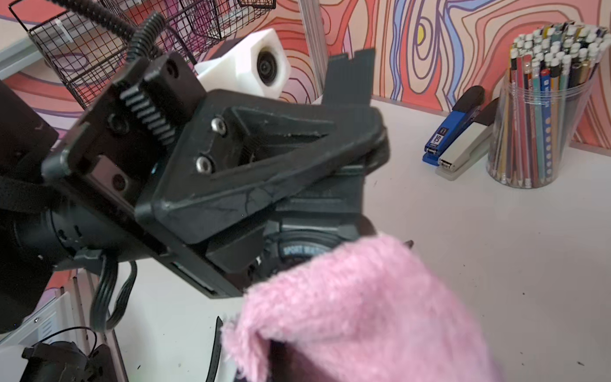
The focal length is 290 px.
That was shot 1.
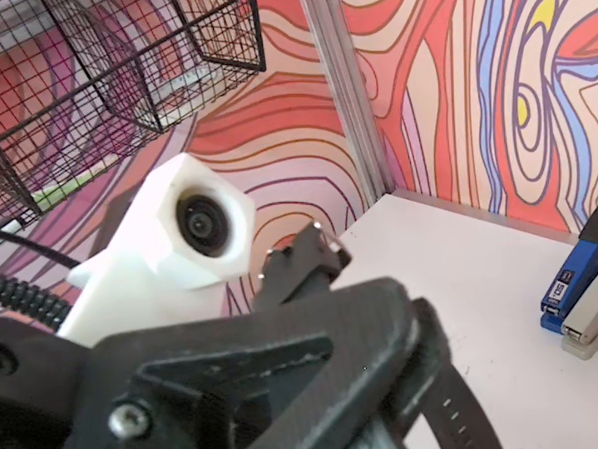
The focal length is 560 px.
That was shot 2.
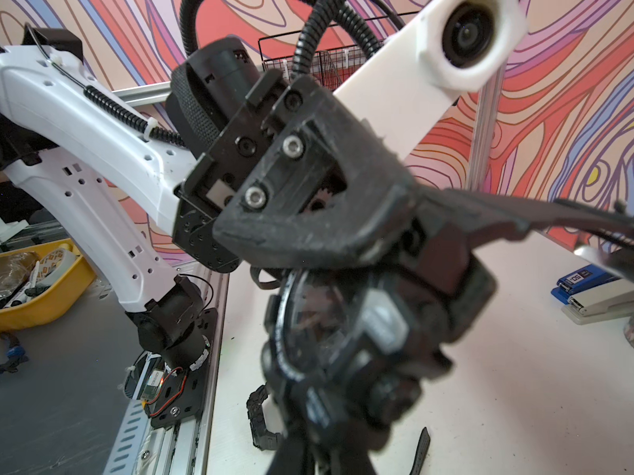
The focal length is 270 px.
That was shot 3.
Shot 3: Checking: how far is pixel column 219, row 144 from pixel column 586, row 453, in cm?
~45.6 centimetres

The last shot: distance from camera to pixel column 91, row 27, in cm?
~49.1 centimetres

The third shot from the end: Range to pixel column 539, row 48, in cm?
~36.5 centimetres

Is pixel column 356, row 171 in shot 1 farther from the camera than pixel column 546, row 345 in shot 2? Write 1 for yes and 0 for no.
0

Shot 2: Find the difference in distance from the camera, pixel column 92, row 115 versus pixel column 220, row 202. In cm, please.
~43.4 centimetres

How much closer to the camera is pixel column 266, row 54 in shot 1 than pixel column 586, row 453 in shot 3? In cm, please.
8.7 centimetres

